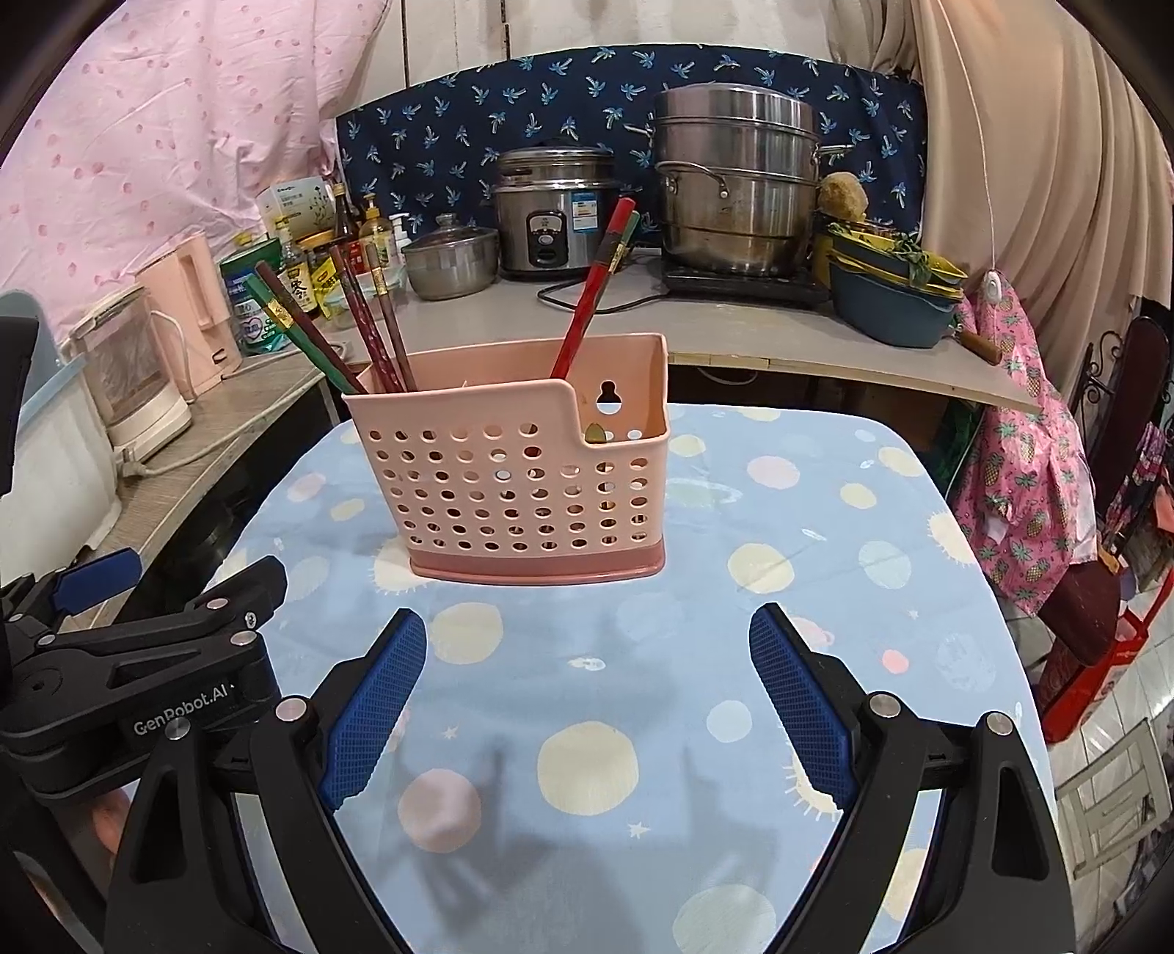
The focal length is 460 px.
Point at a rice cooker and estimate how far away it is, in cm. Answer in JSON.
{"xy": [553, 213], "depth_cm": 67.9}
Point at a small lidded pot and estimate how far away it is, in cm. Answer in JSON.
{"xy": [447, 261], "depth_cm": 70.4}
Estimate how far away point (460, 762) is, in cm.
20.9
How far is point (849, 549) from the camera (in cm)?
30.3
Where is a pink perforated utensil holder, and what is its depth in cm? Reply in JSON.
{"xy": [513, 478], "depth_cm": 25.3}
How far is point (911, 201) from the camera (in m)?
0.64
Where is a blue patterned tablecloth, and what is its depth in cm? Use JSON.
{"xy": [807, 558], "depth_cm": 30.1}
